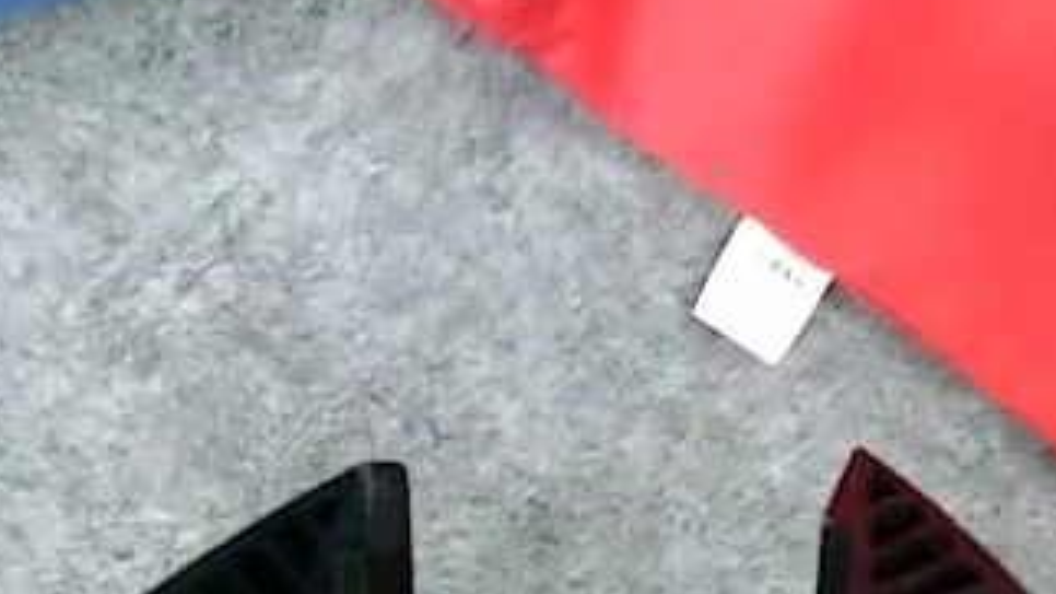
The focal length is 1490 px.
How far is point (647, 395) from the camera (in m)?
0.230
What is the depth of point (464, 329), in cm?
22.6
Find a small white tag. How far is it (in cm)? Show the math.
Pixel: (765, 293)
Edge pixels: (715, 262), (807, 324)
Size in the image = √((807 - 715)² + (324 - 262)²) = 111 px
Real size ≈ 1.7 cm
Depth = focal length · real size / size in the image = 1490 · 1.7 / 111 = 22.8 cm
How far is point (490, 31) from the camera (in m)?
0.189
